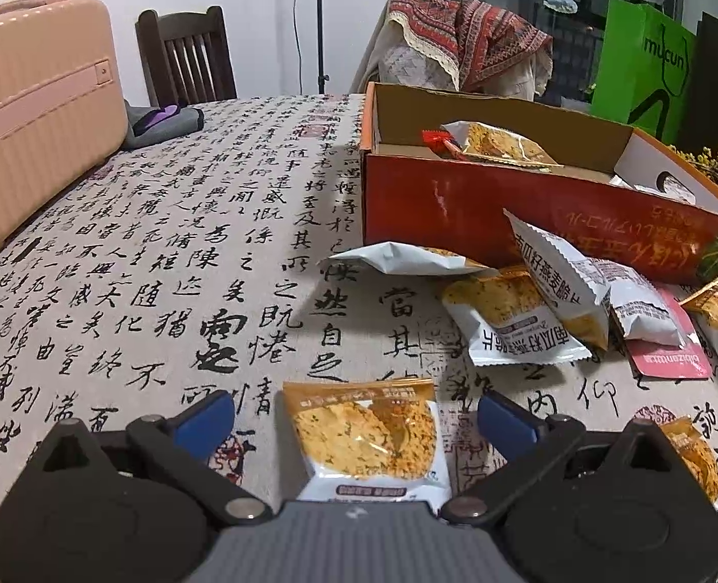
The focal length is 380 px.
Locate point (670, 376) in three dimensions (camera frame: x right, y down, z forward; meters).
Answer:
(0.178, 0.046, 0.158)

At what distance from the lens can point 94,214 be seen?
29.6 centimetres

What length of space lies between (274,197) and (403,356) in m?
0.187

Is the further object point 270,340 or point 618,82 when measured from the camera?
point 618,82

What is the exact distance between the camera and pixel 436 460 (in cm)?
12.7

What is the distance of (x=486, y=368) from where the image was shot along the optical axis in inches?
6.76

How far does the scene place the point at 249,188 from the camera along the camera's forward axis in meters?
0.315

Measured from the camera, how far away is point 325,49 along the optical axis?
1460mm

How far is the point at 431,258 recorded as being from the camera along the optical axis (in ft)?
0.551

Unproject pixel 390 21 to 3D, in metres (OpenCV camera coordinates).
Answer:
(0.096, -0.834, 0.955)

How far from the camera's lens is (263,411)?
15.3 centimetres

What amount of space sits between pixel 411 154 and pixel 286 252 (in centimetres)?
20.6

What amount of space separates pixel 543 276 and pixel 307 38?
1721mm

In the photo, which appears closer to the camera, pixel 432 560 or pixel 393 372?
pixel 432 560

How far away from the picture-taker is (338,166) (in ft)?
1.147

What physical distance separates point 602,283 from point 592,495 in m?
0.127

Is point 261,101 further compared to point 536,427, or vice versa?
point 261,101

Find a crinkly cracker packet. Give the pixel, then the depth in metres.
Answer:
(369, 436), 0.131 metres
